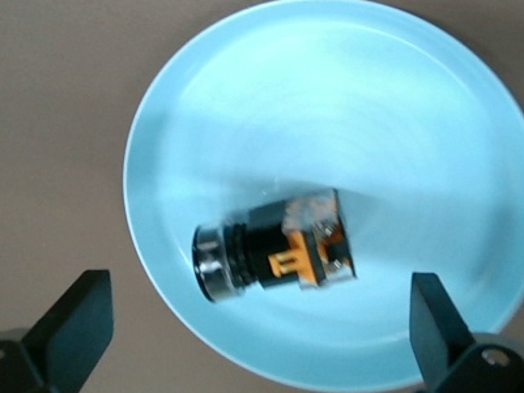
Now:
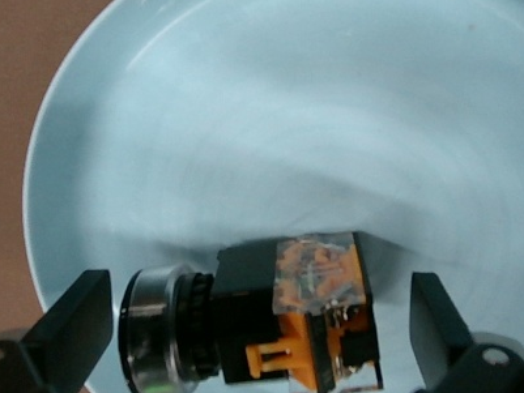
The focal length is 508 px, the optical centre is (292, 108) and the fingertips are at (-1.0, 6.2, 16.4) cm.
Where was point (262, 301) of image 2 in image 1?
[276, 229]
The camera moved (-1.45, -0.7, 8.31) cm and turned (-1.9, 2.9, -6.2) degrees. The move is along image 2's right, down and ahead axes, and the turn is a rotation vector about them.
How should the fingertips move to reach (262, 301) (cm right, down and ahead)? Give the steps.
Same point in image 1: (276, 229)
Lens distortion: small
With the camera's turn undone = (276, 229) rotated by (1.9, -2.9, 6.2) degrees = (238, 208)
Parallax in y = 208 - 301 = -93 px
Pixels from centre = 208 - 108 = 100 px
Depth = (focal length × move down - pixels from centre × move ahead) / parallax = (508 × (-0.7) - 100 × 8.31) / (-93) = (-355.6 - 831) / (-93) = -1186.6 / (-93) = 12.8 cm
Right of the camera = (x - centre x) × depth / focal length = (262 - 292) × 12.8 / 508 = -0.8 cm
Down from the camera = (y - centre y) × depth / focal length = (301 - 108) × 12.8 / 508 = 4.9 cm
Offset = (right, down, depth) - fingertips = (-0.8, 4.9, 12.8) - (-1.0, 6.2, 16.4) = (0.2, -1.3, -3.6) cm
Would the fingertips close on that exact spot? maybe
